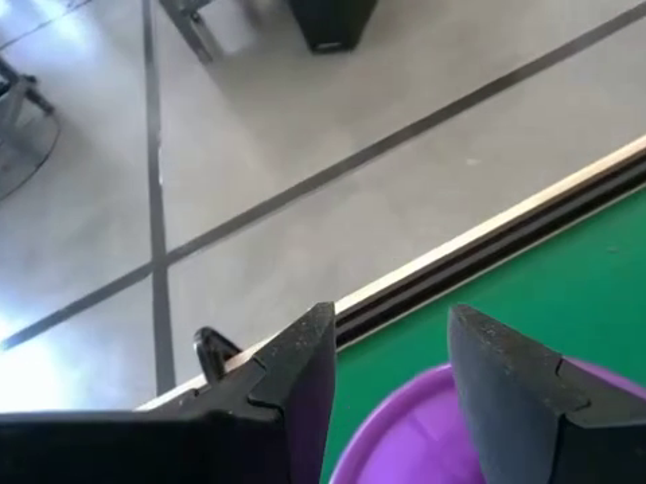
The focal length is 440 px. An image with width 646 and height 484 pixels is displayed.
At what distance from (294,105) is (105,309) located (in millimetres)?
1229

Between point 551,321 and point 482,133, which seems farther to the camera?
point 482,133

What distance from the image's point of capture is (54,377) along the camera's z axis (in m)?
1.73

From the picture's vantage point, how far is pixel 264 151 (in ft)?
6.58

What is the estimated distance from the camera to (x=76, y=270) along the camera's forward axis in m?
2.06

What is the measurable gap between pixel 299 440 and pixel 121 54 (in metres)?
3.78

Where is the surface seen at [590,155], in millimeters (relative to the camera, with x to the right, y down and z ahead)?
(850, -277, 1325)

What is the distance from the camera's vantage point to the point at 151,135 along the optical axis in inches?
97.63

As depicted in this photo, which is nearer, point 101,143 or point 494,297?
point 494,297

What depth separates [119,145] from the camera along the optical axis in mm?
2550

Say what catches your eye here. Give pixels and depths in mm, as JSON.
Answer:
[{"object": "purple cup", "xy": [428, 433], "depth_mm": 221}]

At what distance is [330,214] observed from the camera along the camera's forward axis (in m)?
1.63

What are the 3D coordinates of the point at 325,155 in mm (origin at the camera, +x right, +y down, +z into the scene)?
(12, -362, 1831)

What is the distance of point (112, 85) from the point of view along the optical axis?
303.8cm

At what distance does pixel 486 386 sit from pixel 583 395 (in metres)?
0.02

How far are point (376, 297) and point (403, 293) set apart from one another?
0.95 inches

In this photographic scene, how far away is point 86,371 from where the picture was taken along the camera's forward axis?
65.80 inches

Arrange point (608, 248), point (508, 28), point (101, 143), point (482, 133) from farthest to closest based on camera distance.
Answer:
point (101, 143) → point (508, 28) → point (482, 133) → point (608, 248)
